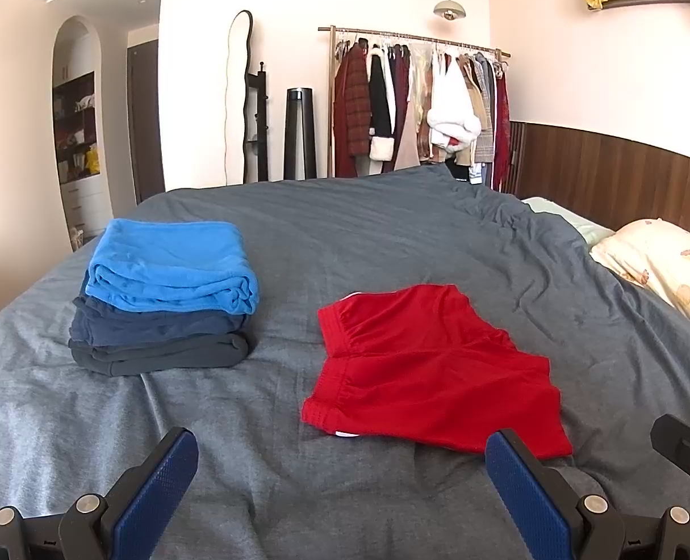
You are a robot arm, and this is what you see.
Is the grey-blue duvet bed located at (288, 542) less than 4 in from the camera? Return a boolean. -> false
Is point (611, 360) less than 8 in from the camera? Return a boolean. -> false
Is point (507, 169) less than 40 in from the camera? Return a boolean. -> false
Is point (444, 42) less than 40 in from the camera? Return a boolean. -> false
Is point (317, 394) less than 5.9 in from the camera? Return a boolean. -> false
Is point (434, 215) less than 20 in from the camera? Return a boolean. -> false
